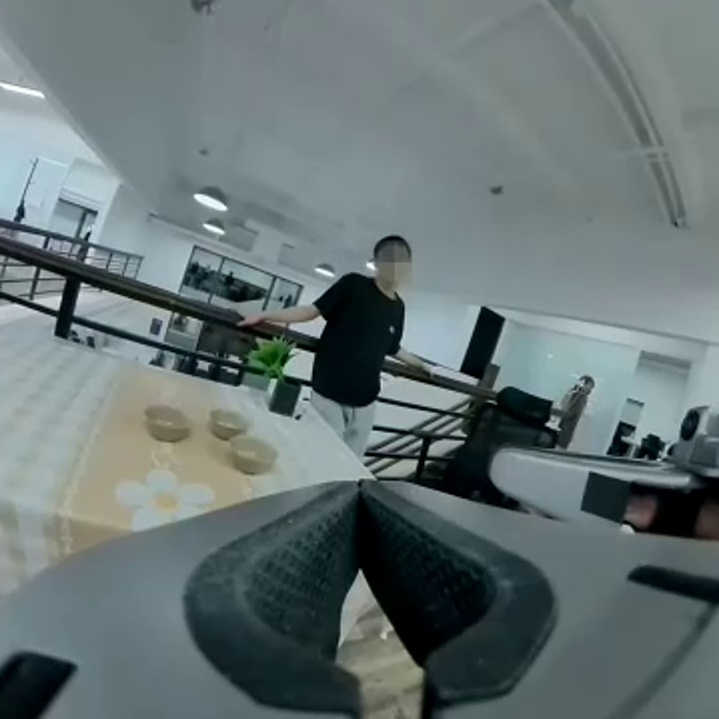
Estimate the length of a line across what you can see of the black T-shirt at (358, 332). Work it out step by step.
Real span ≈ 61.5 cm
Edge pixels: (356, 405), (360, 277)
Apparent span = √((360 − 356)² + (405 − 277)²) = 128 px
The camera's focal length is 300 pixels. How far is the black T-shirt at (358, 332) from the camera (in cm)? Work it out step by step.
Depth = focal length × real span ÷ apparent span = 300 × 61.5 ÷ 128 = 144.1 cm
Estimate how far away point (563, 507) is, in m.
0.116
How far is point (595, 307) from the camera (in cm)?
289.6
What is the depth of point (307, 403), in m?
1.279
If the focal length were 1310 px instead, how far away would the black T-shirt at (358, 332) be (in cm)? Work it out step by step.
Depth = focal length × real span ÷ apparent span = 1310 × 61.5 ÷ 128 = 629.4 cm
